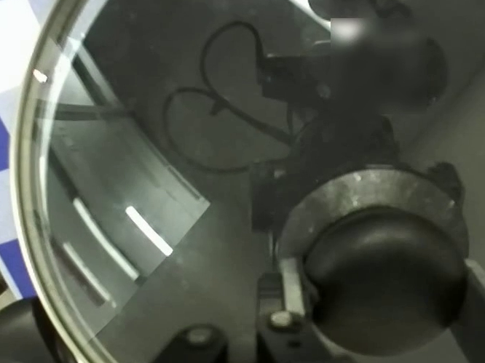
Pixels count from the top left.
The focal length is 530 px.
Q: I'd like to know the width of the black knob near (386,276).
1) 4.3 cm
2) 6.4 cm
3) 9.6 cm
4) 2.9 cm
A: 1
